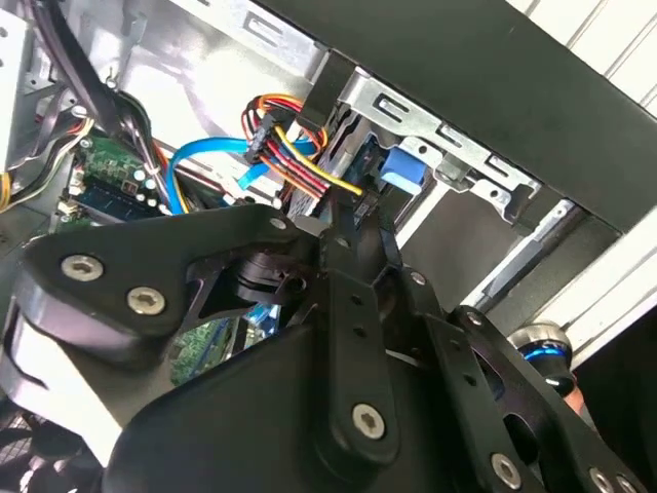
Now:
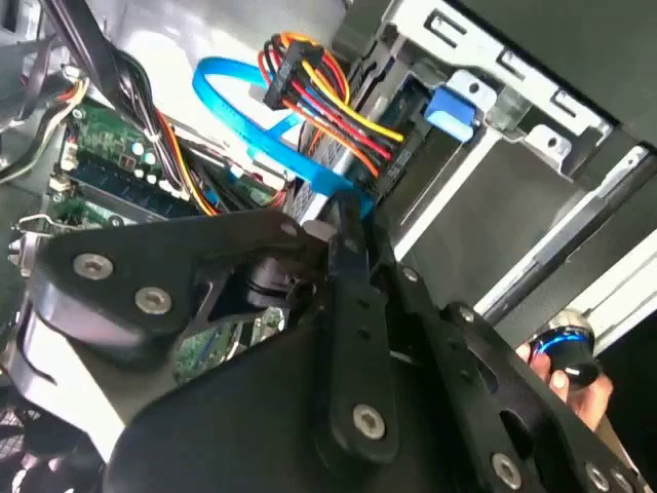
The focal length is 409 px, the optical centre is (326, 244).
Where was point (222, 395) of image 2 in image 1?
on the gripper
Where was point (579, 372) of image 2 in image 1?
[559, 383]
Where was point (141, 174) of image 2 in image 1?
[142, 198]
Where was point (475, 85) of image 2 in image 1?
[423, 147]
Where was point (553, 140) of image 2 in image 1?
[495, 191]
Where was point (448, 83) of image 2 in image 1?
[400, 145]
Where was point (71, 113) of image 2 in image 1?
[79, 143]
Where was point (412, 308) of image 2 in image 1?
on the gripper
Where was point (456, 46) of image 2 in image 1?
[401, 121]
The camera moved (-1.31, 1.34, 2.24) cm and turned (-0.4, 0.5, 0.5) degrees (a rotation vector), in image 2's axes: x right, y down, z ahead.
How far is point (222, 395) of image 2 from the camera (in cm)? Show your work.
Match in image 1: it moves with the camera, so can't triangulate
Depth ≈ 6.3 cm
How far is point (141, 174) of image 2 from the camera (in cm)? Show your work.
Match in image 1: (142, 198)
Lens distortion: small
With the camera's turn undone = (142, 198) rotated by (0.4, -0.5, -0.5) degrees = (137, 197)
Disparity in y = 197 − 174 = 23 px
Pixels from centre = 197 − 244 = -47 px
Depth = (focal length × move down − pixels from centre × move ahead) / disparity = (409 × 1.34 − (-47) × 2.24) / 23 = (548.06 − (-105.28)) / 23 = 653.34 / 23 = 28.4 cm
